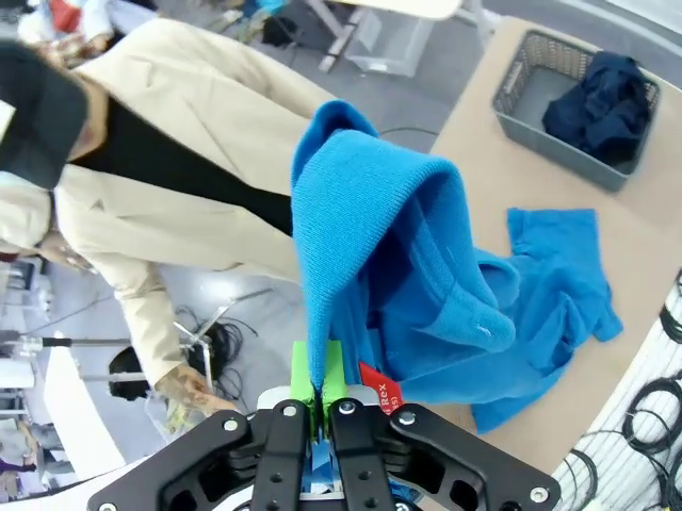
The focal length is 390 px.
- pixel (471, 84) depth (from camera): 79 centimetres.
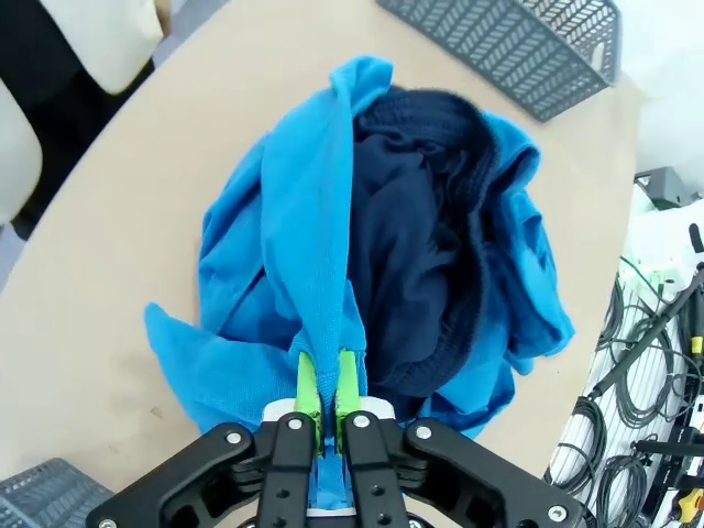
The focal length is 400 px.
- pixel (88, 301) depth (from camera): 29 centimetres.
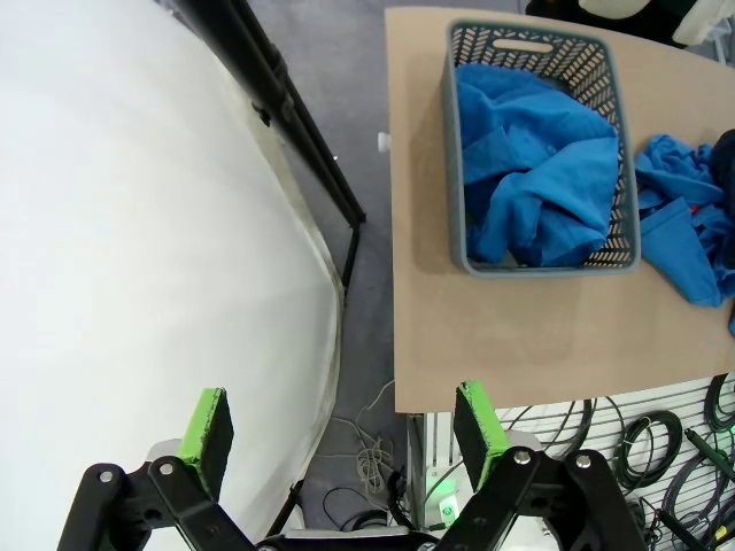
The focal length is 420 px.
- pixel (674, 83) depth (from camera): 53 centimetres.
